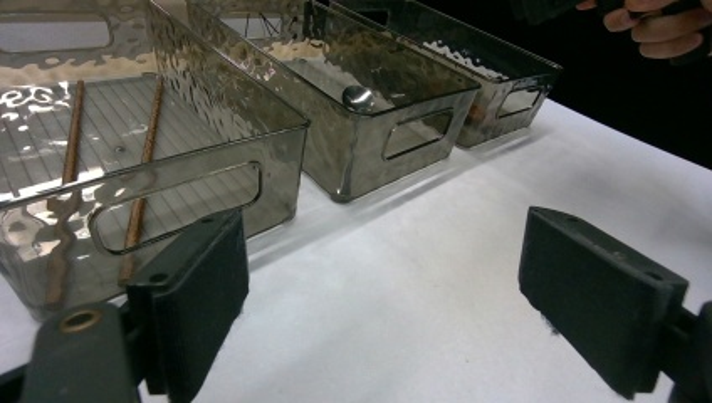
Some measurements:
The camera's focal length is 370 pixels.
What's the distance to the point at (244, 187) from the camera position? Report lengths in cm. Leave out the unit. Answer: 27.0
What's the distance to the point at (518, 214) from the camera position? Report lengths in cm. Leave out the unit. Answer: 31.7
What's the distance to the point at (222, 47) from the camera position? Report lengths in cm. Leave out the unit. Answer: 33.0
